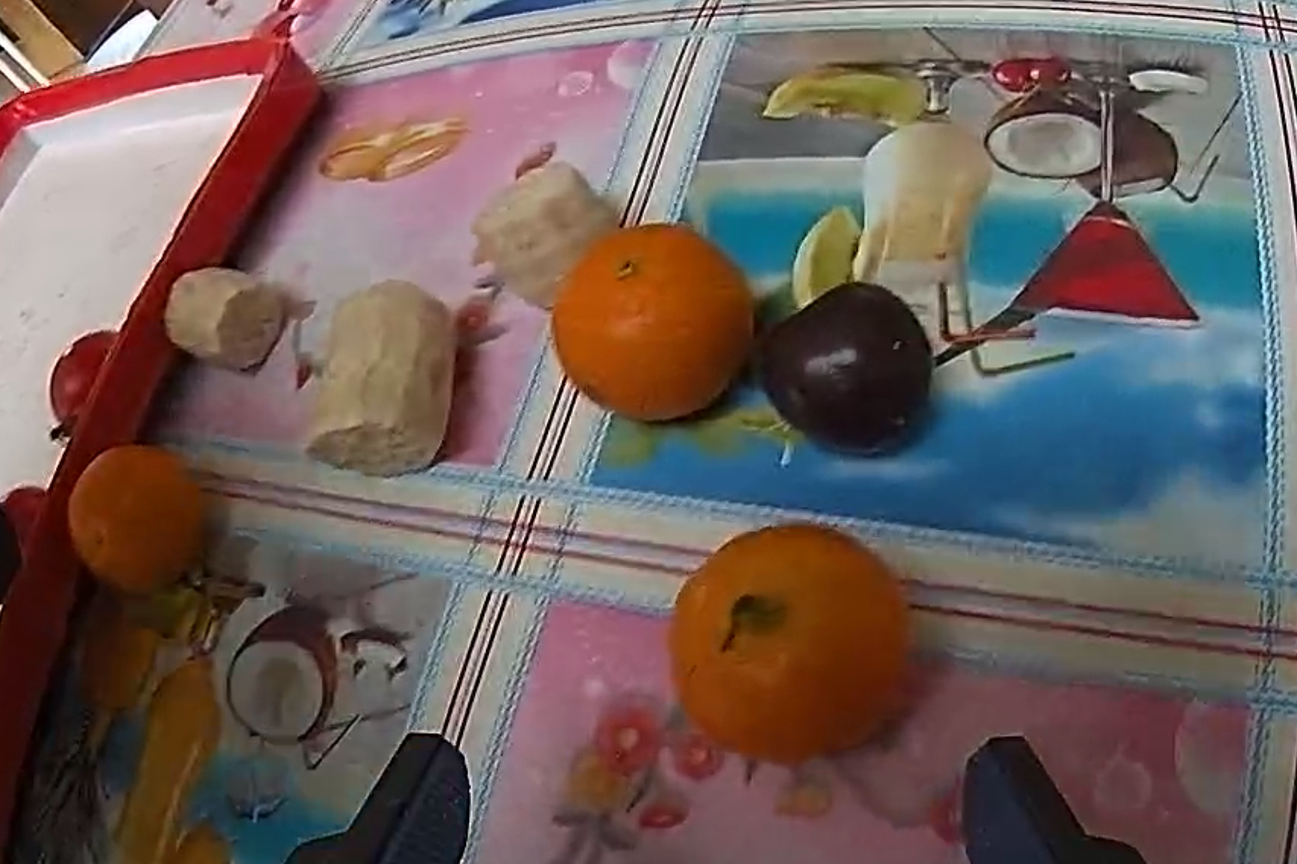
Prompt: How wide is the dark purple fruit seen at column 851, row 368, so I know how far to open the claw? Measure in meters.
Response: 0.028

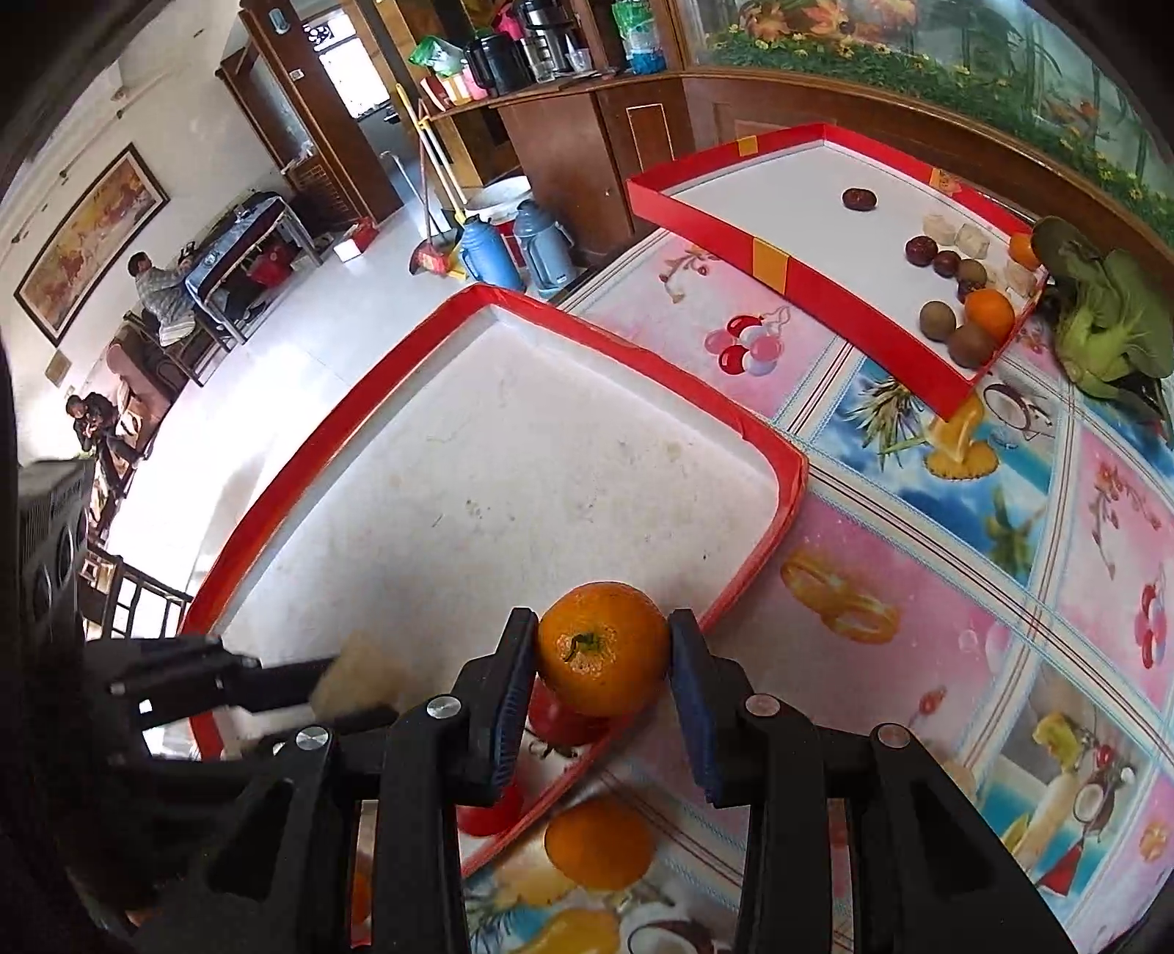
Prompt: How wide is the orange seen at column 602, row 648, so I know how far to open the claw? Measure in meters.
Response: 0.031

